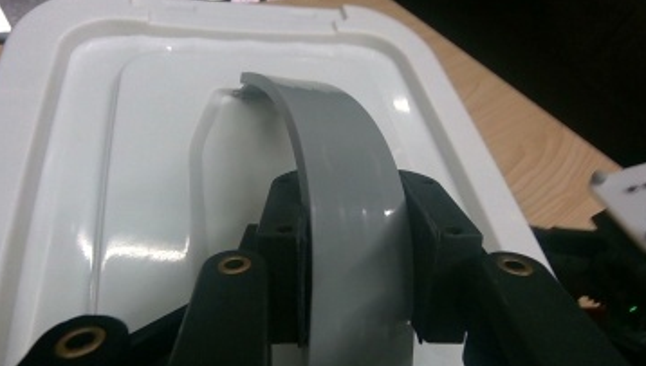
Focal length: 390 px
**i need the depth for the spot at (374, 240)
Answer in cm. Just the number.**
7.9

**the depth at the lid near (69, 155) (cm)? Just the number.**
11.8

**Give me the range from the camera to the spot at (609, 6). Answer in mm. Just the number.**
964

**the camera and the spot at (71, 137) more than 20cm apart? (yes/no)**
no

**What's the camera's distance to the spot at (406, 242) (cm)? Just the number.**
8.1

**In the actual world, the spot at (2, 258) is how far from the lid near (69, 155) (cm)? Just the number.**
3.9

